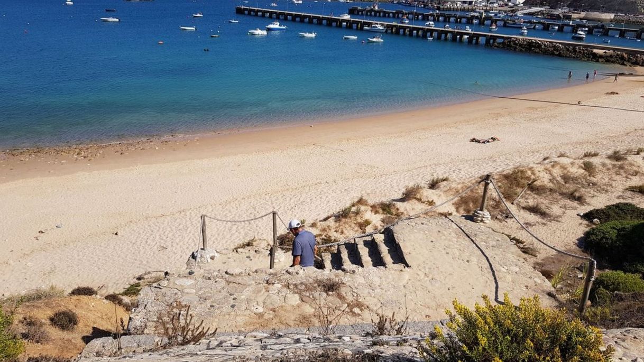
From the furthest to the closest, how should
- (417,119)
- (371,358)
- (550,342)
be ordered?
1. (417,119)
2. (371,358)
3. (550,342)

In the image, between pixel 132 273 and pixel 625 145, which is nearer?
pixel 132 273

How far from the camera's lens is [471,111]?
30.3 metres

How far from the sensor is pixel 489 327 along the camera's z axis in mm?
3973

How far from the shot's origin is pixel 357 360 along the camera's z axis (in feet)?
15.0

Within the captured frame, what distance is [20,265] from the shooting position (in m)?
11.9

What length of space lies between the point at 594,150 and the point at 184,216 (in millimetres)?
16897

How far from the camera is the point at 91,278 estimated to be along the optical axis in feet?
36.4

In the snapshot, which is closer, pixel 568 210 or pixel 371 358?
pixel 371 358

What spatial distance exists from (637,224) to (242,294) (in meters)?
8.86

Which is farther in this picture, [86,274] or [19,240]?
[19,240]

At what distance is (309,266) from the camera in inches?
341

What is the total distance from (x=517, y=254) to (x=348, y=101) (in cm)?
2453

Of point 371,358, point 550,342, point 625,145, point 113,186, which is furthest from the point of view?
point 625,145

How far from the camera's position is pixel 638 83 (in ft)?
127

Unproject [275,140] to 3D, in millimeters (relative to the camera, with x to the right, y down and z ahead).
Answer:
(-2426, -2083, 23766)

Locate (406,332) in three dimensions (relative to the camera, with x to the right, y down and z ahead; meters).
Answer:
(1.18, 2.10, 6.37)

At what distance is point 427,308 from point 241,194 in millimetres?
10070

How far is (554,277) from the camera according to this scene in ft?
29.7

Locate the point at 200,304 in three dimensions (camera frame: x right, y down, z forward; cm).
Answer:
(-189, 191, 712)

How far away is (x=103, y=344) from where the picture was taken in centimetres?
585

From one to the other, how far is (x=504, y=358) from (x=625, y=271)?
24.0 feet

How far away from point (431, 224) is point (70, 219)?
11.3 meters
